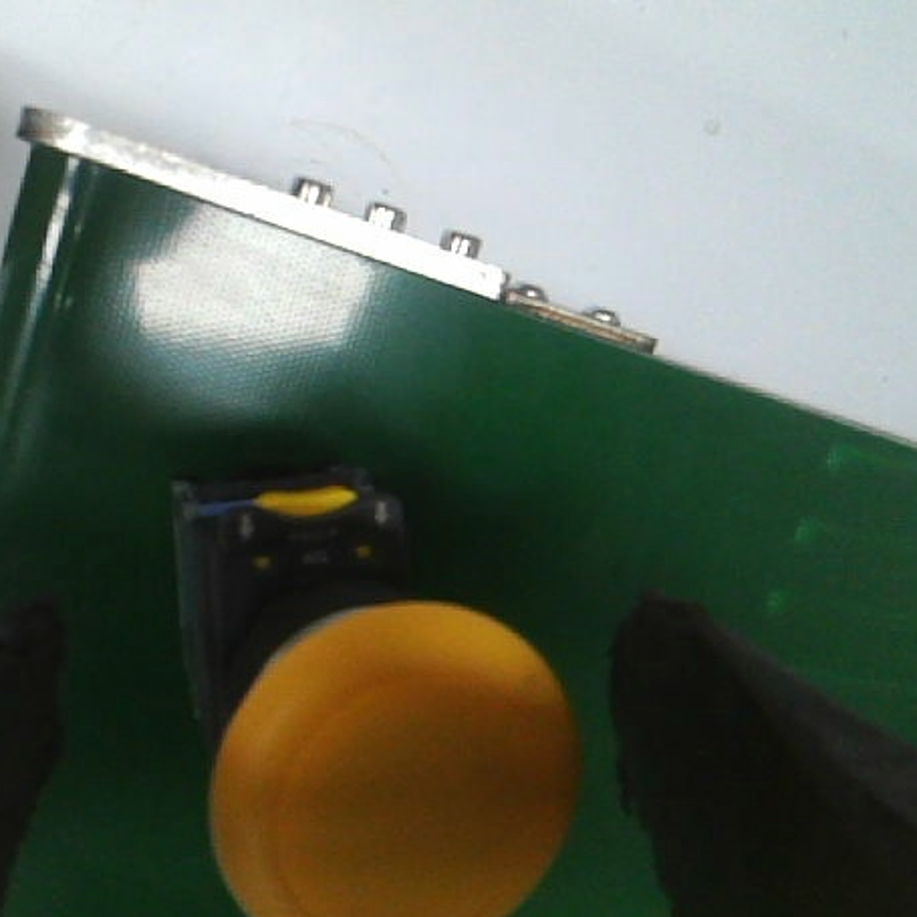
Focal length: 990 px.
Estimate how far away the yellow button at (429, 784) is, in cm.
11.1
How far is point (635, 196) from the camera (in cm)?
24.8
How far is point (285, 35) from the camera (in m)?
0.219
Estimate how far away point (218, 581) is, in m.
0.133
